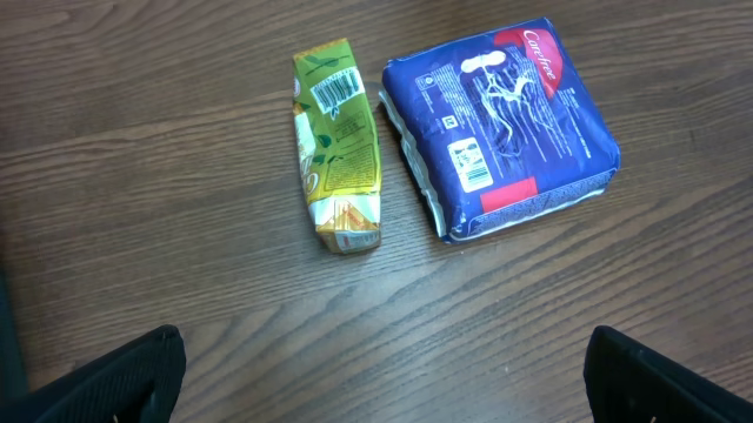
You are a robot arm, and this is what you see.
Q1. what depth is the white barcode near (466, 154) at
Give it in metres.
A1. 0.236 metres

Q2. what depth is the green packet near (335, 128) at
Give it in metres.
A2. 0.240 metres

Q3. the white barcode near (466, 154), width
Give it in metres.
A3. 0.019 metres

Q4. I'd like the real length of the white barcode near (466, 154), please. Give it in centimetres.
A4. 3.2 centimetres

